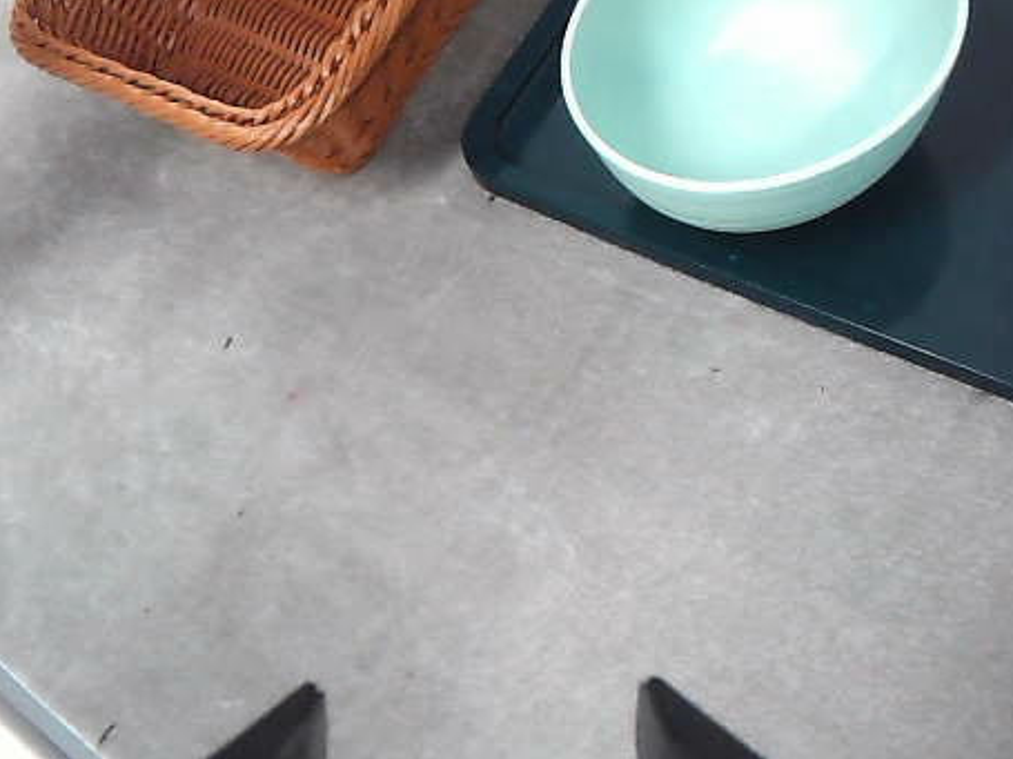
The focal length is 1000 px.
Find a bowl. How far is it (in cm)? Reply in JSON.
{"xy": [760, 74], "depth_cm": 36.2}
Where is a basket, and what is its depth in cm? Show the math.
Pixel: (250, 32)
Edges: (25, 57), (435, 57)
Size in pixels = 435 - 25 = 410 px
Physical size ~ 17.3 cm
Depth = focal length * physical size / size in pixels = 1000 * 17.3 / 410 = 42.2 cm
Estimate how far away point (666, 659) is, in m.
0.305
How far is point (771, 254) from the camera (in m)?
0.341
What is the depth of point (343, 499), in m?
0.364
